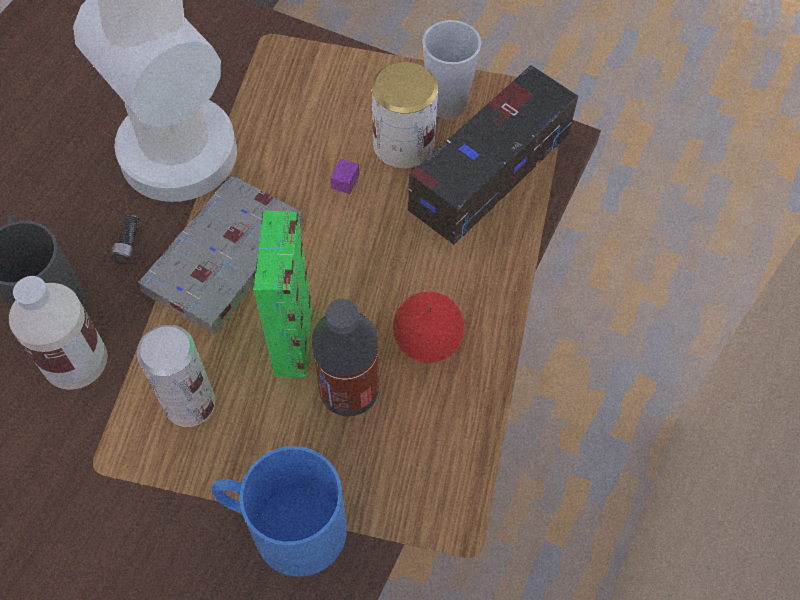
depth of the can located at (176,375)
(Unit: centimetres) Reply in plain English.
=> Along the camera's viewing axis, the can located at (176,375) is 90.9 centimeters out.
So how far away from us is the box located at (491,154) in this picture in centimetres? Reply in plain English.
=> The camera is separated from the box located at (491,154) by 110.0 centimeters.
How far does the camera sit from the bottle located at (57,333) in centimetres? Reply in plain English.
=> The bottle located at (57,333) appears at a camera distance of 94.7 centimeters.
What depth would a depth sensor at the camera report for the bolt located at (125,241) in centimetres? Reply in plain English.
=> The distance between the lens and the bolt located at (125,241) is 110.7 centimeters.
I want to know how far pixel (412,347) is from the camera. (Unit: centimetres) Reply in plain English.
=> Seen from the camera, pixel (412,347) lies at a depth of 101.1 centimeters.
What is the distance between the box located at (491,154) and pixel (287,434), measured point to point in centimetres? Reply in plain English.
=> The distance of the box located at (491,154) from pixel (287,434) is about 38.0 centimeters.
Less than 260 centimeters between the lens and pixel (234,181)? Yes or no?
=> yes
Along the viewing direction, how far away is pixel (321,512) in centimetres? Reply in plain English.
=> The depth at pixel (321,512) is 97.2 centimeters.
